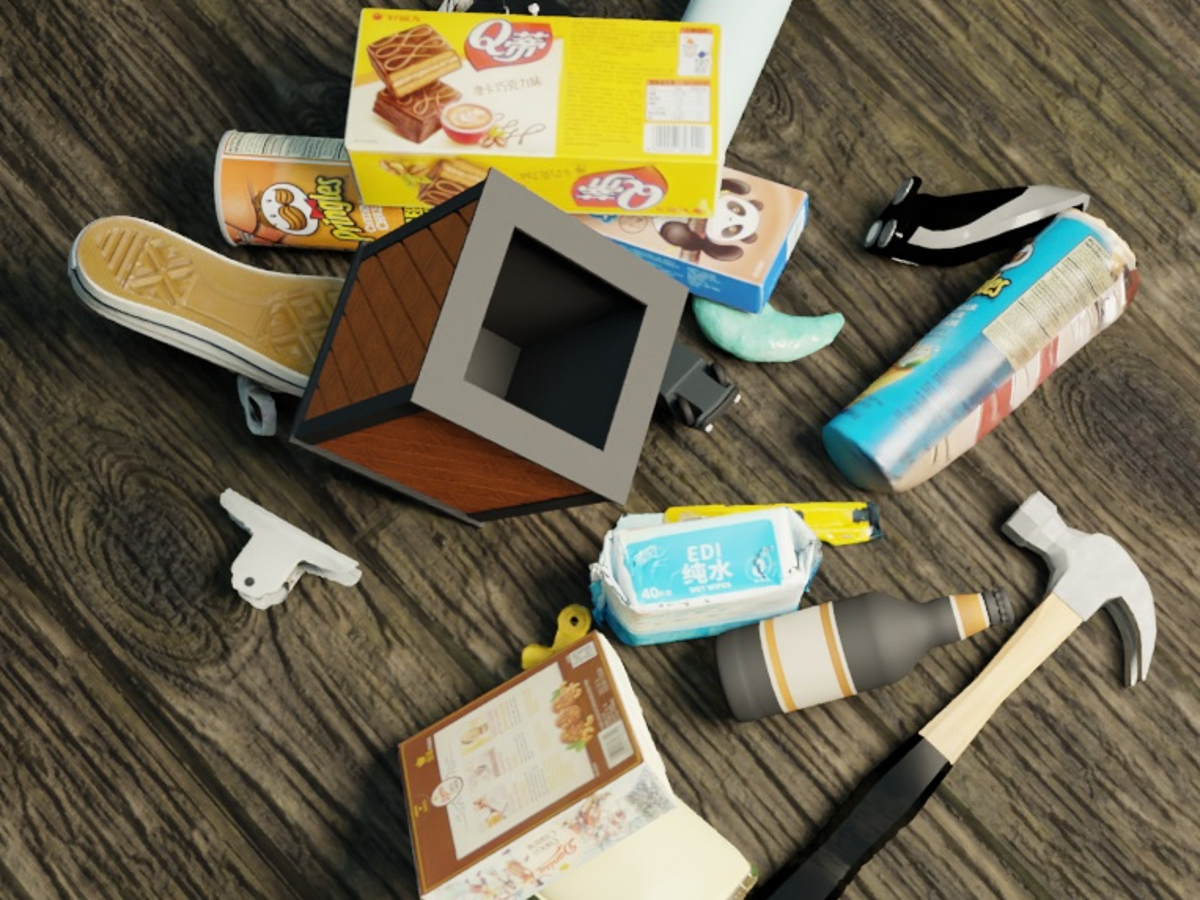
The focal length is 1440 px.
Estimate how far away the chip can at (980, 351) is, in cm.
95.4
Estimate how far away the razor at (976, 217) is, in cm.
99.5
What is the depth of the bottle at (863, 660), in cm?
89.1
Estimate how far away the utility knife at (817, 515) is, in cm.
95.3
